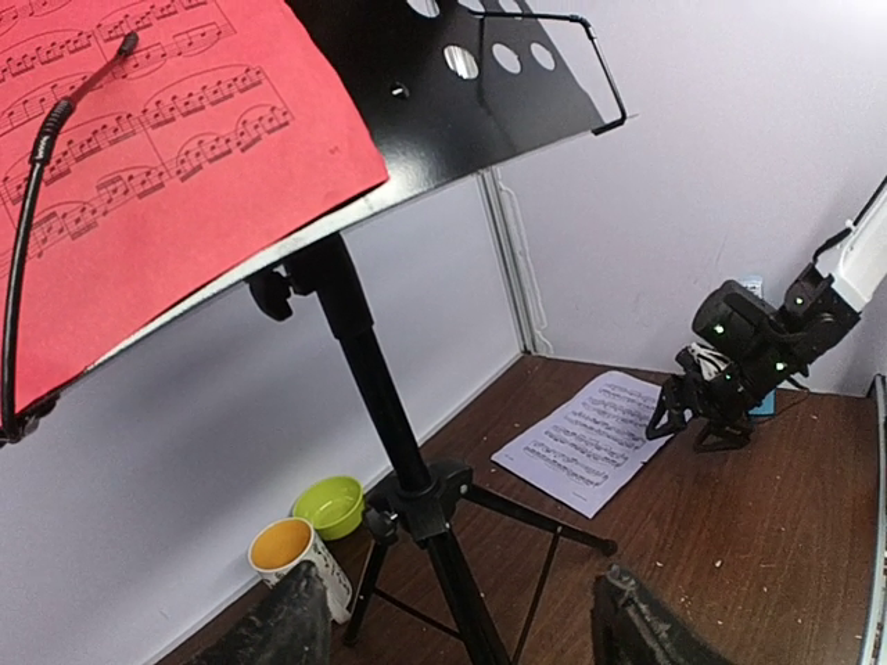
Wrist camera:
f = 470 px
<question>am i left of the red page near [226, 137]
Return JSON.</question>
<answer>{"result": false}</answer>
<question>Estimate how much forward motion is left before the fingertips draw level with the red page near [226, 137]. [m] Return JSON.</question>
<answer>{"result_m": 0.083}</answer>
